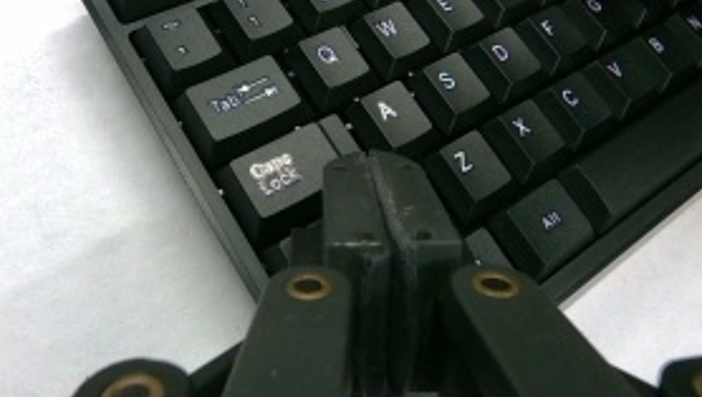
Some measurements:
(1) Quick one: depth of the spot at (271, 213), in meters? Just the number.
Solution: 0.110
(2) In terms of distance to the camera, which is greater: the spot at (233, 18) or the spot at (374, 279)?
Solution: spot at (233, 18)
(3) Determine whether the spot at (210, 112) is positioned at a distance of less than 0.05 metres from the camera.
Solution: no
